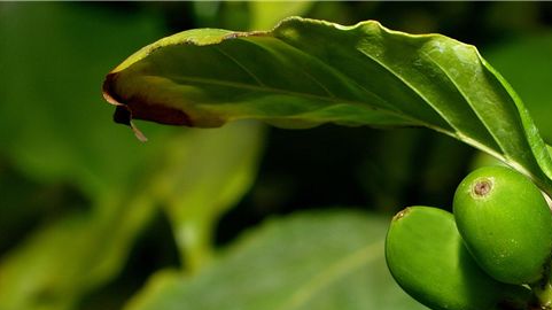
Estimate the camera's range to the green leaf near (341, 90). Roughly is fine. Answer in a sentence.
The z-distance from the camera to the green leaf near (341, 90) is 7 inches.
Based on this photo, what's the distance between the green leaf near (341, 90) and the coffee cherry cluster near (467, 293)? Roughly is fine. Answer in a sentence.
The segment joining the green leaf near (341, 90) and the coffee cherry cluster near (467, 293) has a length of 1 inch.
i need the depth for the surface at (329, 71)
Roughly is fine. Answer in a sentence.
From where the picture was taken, the surface at (329, 71) is about 7 inches away.
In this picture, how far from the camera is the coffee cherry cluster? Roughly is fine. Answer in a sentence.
The depth at the coffee cherry cluster is 7 inches.
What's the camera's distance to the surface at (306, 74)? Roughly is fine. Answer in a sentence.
The estimated depth of the surface at (306, 74) from the camera is 7 inches.
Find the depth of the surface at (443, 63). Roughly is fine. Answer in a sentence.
The estimated depth of the surface at (443, 63) from the camera is 7 inches.
